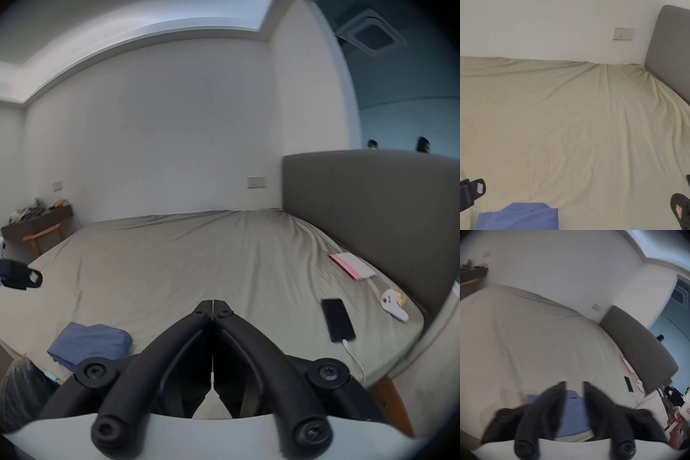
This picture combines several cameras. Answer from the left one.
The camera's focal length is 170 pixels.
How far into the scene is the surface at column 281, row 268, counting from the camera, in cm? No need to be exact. around 67cm
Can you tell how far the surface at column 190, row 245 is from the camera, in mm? around 894mm
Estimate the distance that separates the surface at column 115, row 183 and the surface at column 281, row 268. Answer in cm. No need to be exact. around 158cm
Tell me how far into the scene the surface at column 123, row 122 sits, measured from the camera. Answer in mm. around 1159mm
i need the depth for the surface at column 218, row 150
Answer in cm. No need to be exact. around 139cm
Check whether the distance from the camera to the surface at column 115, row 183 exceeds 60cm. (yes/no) yes
